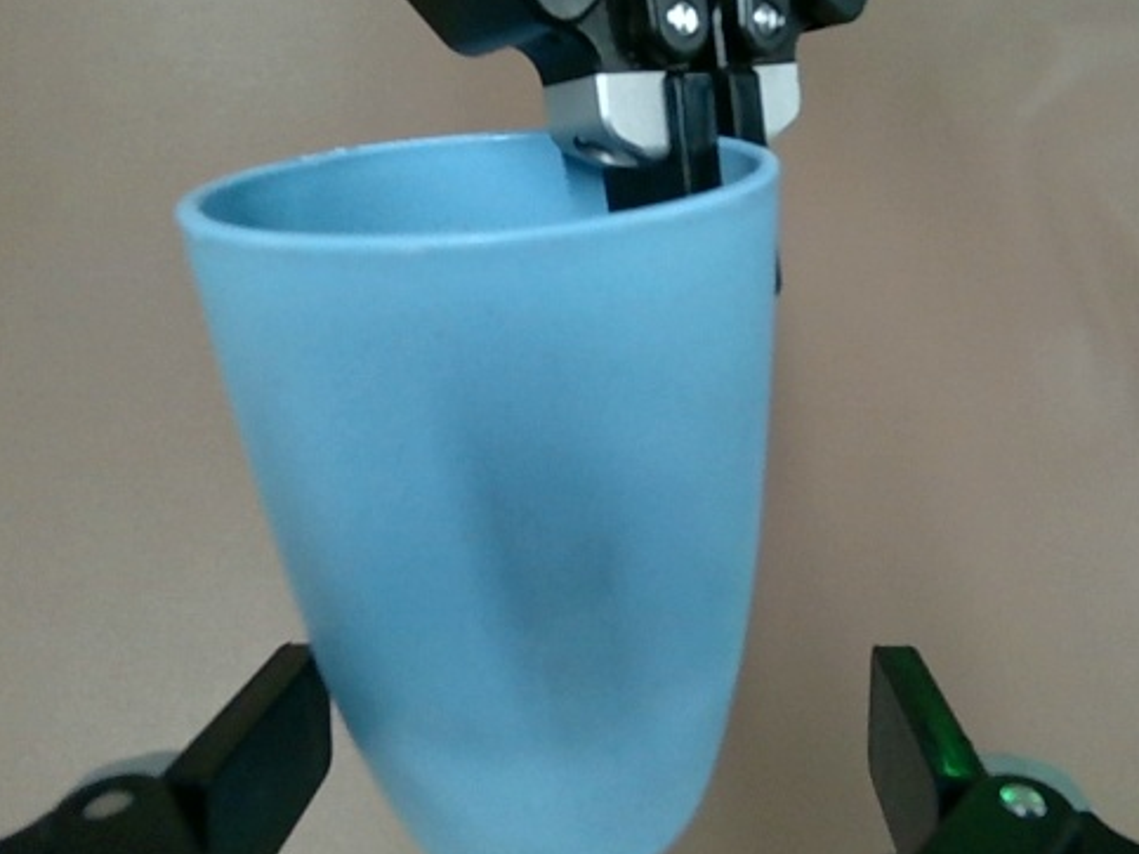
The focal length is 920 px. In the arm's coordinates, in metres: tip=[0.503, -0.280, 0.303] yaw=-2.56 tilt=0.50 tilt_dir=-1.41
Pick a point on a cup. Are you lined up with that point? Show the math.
Cup: pixel (505, 496)
Where the gripper would land: (605, 662)
Error right in the image ≈ -0.021 m
Error up in the image ≈ 0.020 m
Image right, in the arm's axes = (cos(yaw), sin(yaw)) = (cos(-2.56), sin(-2.56)) = (-0.836, -0.549)
Image up, in the arm's axes = (-sin(yaw), cos(yaw)) = (0.549, -0.836)
Move = error right · image right + error up · image up = -0.021 · (-0.836, -0.549) + 0.020 · (0.549, -0.836) = (0.029, -0.005) m
Target = tip + move = (0.503, -0.280) + (0.029, -0.005) = (0.532, -0.285) m
Length of the move = √(0.029² + (-0.005)²) = 0.029 m
Lined up (within 0.02 m)? 0.029 ≥ 0.02, so no
